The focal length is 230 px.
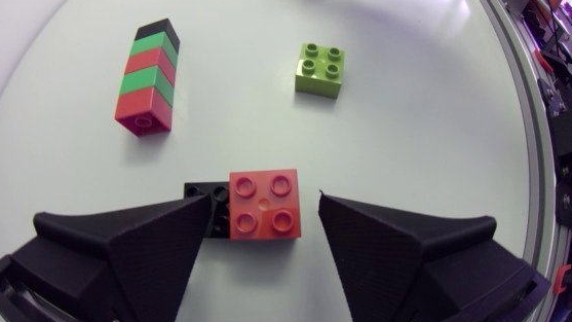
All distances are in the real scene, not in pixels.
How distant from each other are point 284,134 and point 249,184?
5.9 cm

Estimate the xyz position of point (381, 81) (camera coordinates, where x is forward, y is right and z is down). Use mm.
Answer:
(166, 77, -60)

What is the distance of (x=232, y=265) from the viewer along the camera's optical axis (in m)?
0.128

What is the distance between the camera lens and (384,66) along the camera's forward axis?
0.559 feet

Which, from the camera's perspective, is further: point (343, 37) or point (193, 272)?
point (343, 37)

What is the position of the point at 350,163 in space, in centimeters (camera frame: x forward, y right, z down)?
(14.7, 4.2, 0.2)

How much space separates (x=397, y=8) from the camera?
197 mm

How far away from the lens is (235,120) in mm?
156

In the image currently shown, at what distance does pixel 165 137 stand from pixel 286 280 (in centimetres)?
12.6

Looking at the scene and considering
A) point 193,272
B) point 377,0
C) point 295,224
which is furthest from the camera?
point 377,0

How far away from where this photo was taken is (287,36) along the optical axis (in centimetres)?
17.9

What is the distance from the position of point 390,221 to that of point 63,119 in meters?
0.288

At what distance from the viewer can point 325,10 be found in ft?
0.626

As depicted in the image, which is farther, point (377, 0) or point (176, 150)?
point (377, 0)

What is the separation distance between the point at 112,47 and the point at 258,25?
170mm

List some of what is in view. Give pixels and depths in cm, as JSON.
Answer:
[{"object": "black brick", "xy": [221, 206], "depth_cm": 11.8}]

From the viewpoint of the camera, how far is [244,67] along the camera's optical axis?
0.169 meters

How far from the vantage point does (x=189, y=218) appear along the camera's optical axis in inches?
3.67
